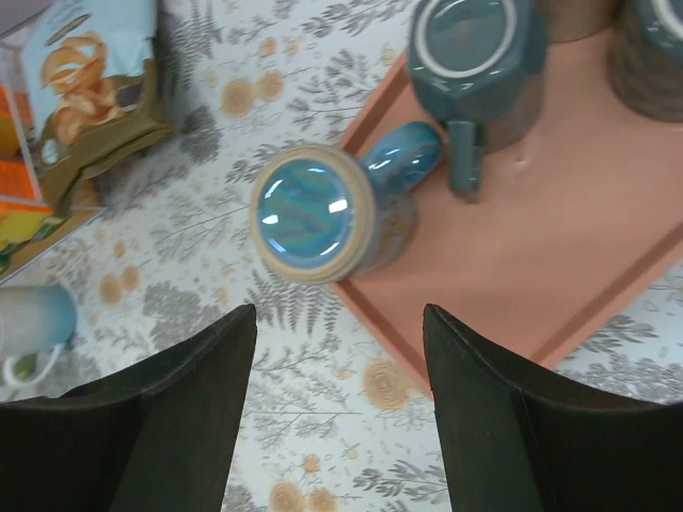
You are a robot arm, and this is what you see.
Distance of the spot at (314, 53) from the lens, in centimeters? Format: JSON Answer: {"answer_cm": 38.3}
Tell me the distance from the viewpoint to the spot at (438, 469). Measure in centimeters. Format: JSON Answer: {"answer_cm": 35.3}
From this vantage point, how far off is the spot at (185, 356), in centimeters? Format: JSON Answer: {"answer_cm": 9.5}
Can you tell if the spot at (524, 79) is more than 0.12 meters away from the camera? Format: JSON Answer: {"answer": true}
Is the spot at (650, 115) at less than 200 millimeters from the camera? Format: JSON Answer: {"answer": false}
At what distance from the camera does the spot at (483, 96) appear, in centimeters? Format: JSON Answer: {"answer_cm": 21.2}
